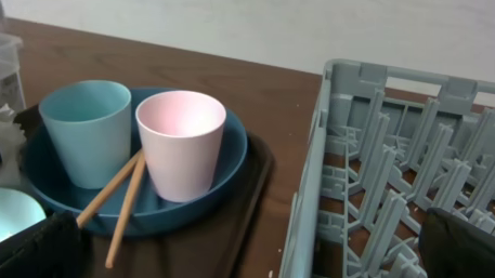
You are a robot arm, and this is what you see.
If someone blew on the light-blue cup @ 87,108 from the side facing the middle of the photo, which way would it drift in the image, right or left?
left
I want to add a text label beside the light-blue cup @ 87,108 on its side away from the gripper. Should it go to the right or left of the light-blue cup @ 87,108?
left
Moving sideways at a steady speed, the dark-blue dish @ 159,215 would exit the picture quickest by heading which way, right or left?
left
